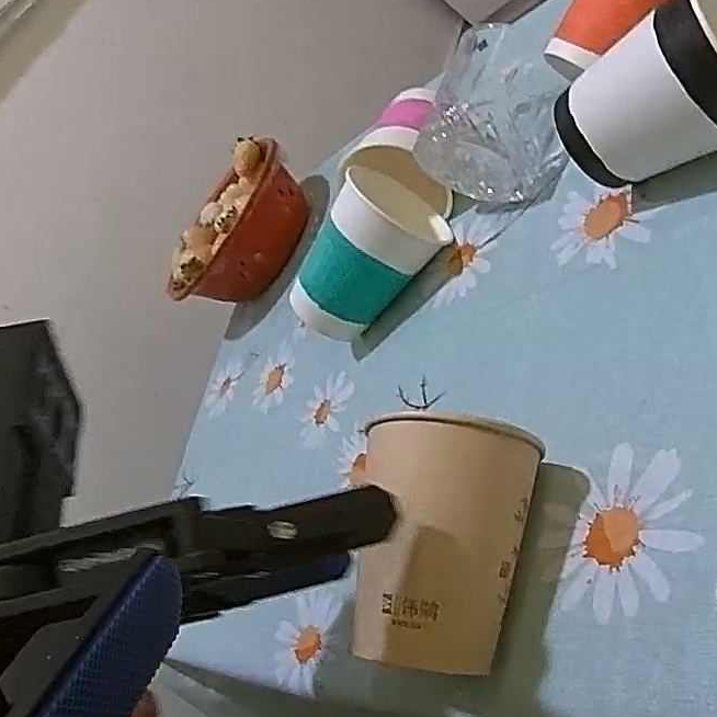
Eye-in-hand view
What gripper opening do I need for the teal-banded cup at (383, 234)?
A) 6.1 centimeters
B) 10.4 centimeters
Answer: A
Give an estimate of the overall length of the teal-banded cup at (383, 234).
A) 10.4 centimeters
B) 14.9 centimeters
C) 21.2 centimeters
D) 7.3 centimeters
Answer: A
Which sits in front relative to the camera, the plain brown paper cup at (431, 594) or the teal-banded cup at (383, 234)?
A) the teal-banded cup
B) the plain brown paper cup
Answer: B
